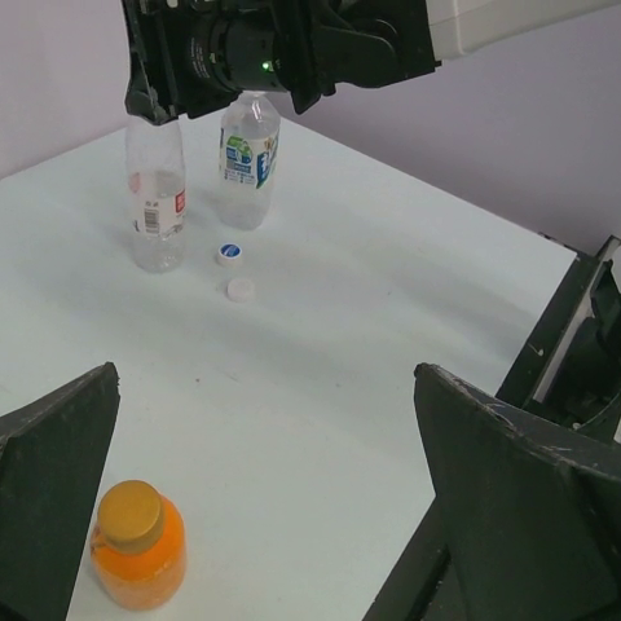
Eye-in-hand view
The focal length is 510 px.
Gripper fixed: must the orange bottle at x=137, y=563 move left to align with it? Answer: No
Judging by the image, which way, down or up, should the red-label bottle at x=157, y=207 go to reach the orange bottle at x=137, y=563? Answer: Down
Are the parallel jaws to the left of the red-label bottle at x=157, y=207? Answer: No
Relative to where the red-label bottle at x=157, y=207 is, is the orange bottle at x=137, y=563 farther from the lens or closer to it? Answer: Closer
